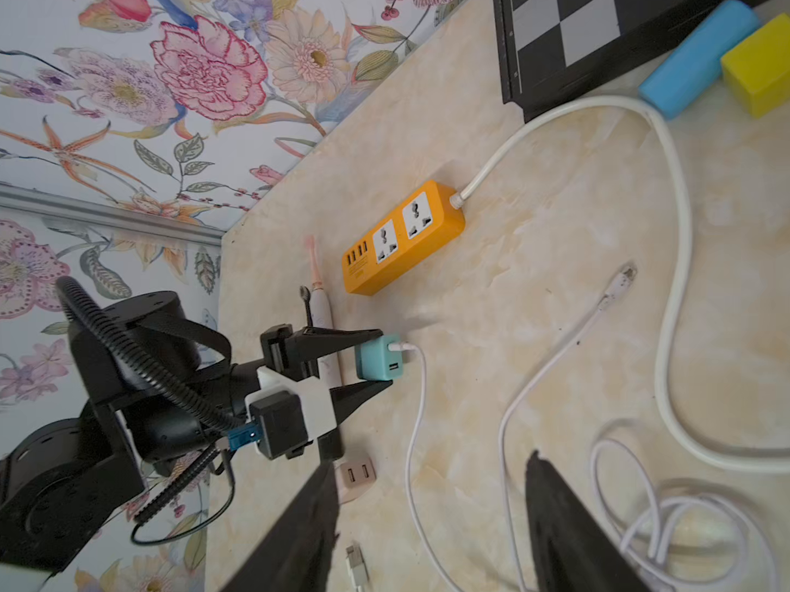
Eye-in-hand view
Considering only the image's vertical axis, the way the orange power strip lies from the teal adapter is up.
Looking at the gripper, you'd find the teal adapter off to the left in this shot.
The sideways direction that takes the gripper toward the orange power strip is left.
